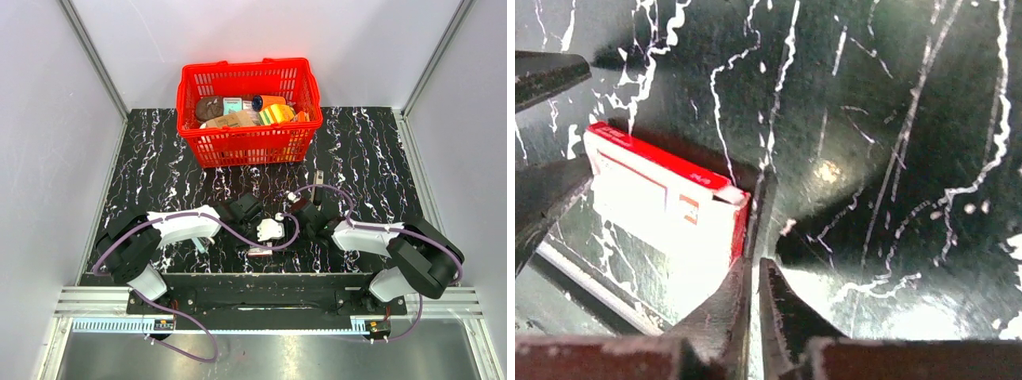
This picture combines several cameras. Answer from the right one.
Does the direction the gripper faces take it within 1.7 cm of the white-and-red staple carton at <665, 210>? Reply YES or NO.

NO.

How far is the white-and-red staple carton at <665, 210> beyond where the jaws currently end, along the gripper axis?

Roughly 23 mm ahead of the tips.

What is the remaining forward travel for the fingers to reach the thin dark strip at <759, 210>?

Roughly 15 mm.

